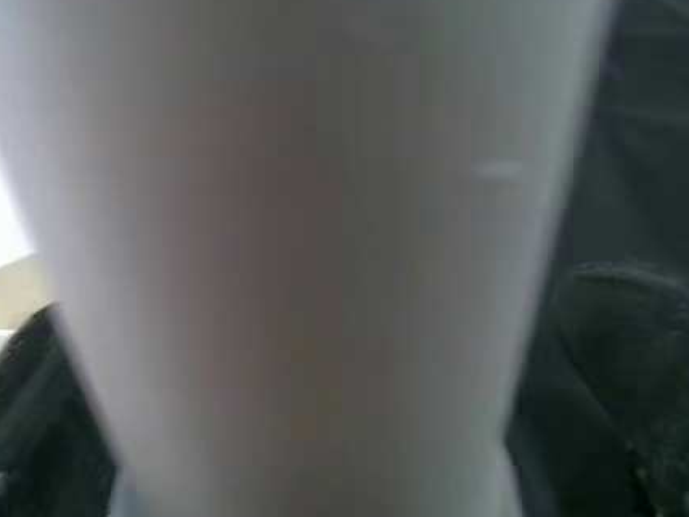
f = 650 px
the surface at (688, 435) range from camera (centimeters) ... 7.3
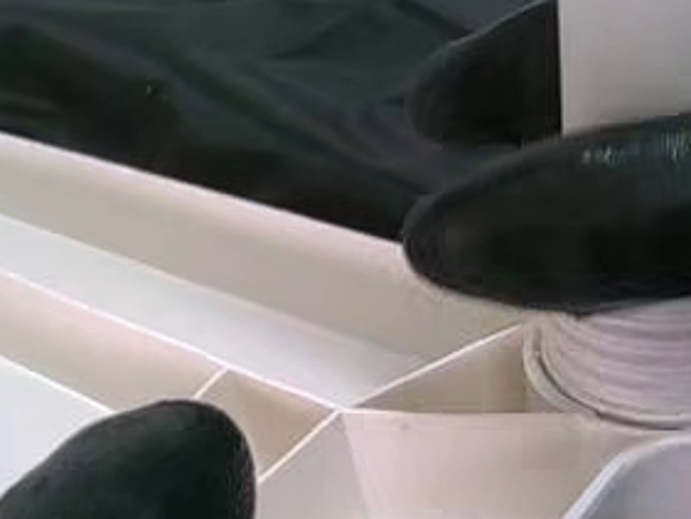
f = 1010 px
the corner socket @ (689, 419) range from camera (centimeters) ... 16.9
